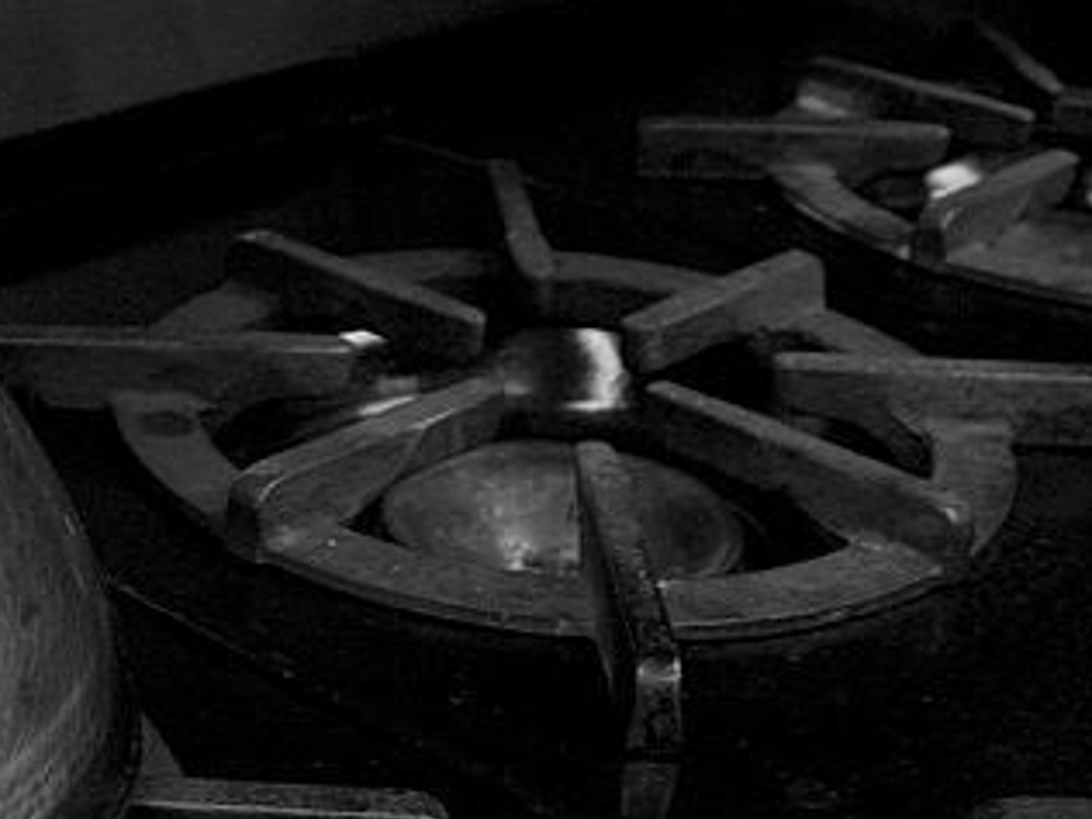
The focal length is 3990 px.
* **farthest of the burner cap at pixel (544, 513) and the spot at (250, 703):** The burner cap at pixel (544, 513).
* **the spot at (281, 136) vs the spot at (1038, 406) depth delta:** 0.26 meters.
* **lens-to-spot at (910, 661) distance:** 0.86 meters.
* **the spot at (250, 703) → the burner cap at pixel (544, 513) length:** 0.15 meters.
